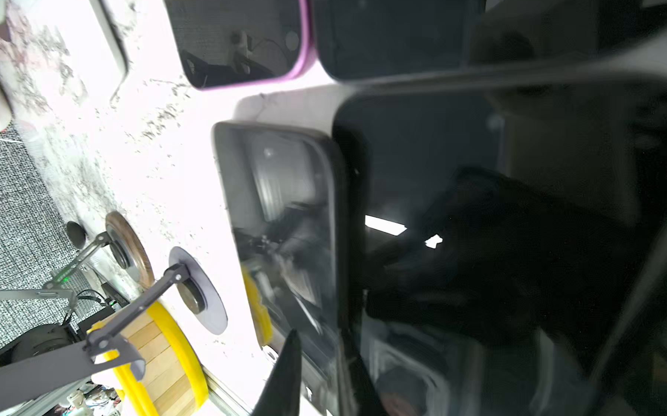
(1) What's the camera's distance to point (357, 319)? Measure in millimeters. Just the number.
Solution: 101
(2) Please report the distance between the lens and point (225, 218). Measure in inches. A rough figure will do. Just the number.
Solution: 6
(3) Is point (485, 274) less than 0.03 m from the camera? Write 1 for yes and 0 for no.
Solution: 0
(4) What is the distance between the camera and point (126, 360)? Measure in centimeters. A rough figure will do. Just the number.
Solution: 16
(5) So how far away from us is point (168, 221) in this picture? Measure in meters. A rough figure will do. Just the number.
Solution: 0.20
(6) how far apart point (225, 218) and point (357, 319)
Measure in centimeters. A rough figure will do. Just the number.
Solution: 9
